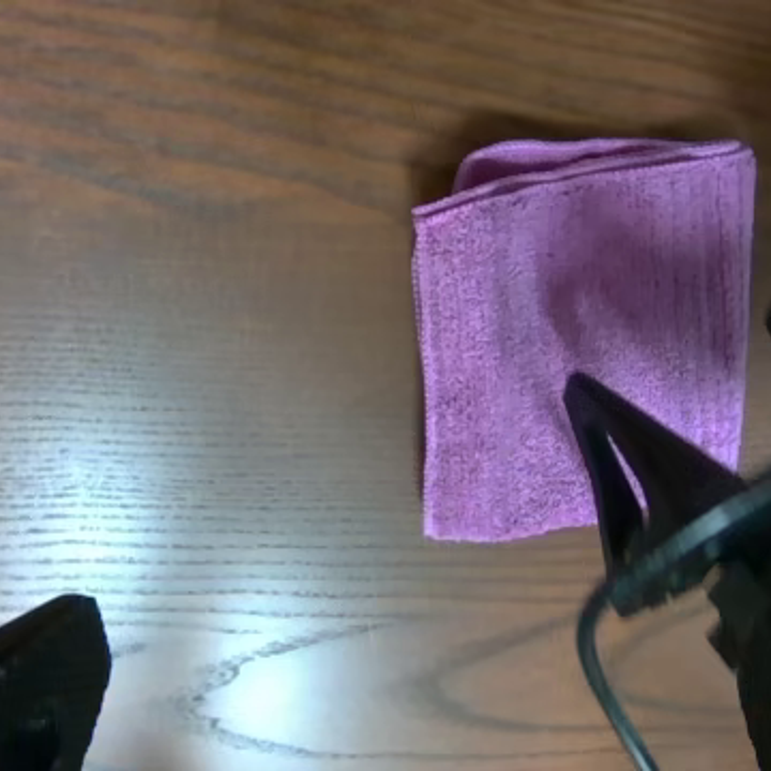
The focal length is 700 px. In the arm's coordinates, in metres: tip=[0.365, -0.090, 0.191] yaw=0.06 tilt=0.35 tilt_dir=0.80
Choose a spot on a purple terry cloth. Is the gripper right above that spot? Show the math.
Purple terry cloth: at (585, 238)
Going straight down, the gripper lands at: (287, 364)
Error right in the image ≈ 0.117 m
Error up in the image ≈ 0.051 m
Image right, in the arm's axes = (cos(yaw), sin(yaw)) = (cos(0.06), sin(0.06)) = (0.998, 0.060)
Image up, in the arm's axes = (-sin(yaw), cos(yaw)) = (-0.060, 0.998)
Move = error right × image right + error up × image up = 0.117 × (0.998, 0.060) + 0.051 × (-0.060, 0.998) = (0.114, 0.058) m
Target = tip + move = (0.365, -0.090) + (0.114, 0.058) = (0.479, -0.032) m
Length of the move = √(0.114² + 0.058²) = 0.128 m
Lined up (within 0.02 m)? 0.128 ≥ 0.02, so no
